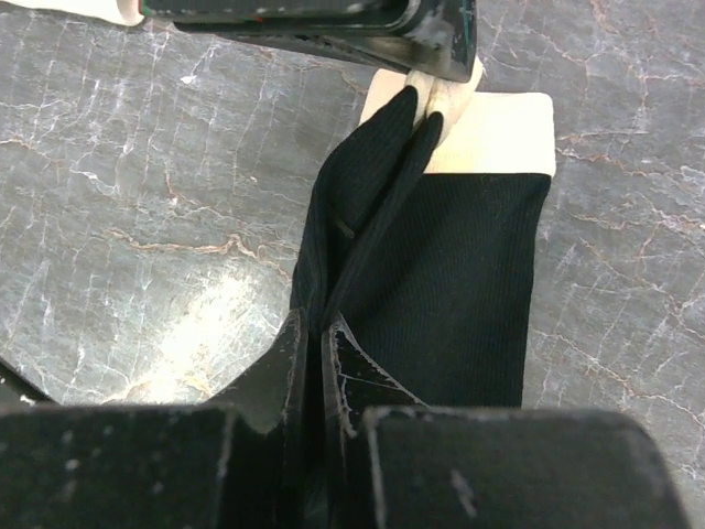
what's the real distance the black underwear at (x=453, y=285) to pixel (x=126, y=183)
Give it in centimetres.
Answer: approximately 15.7 cm
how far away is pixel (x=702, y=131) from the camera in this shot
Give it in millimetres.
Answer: approximately 210 mm
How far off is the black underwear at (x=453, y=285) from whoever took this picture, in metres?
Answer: approximately 0.198 m
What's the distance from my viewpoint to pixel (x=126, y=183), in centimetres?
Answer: approximately 21.8 cm
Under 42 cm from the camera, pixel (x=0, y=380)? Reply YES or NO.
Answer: YES
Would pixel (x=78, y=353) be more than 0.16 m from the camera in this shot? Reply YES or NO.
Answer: YES
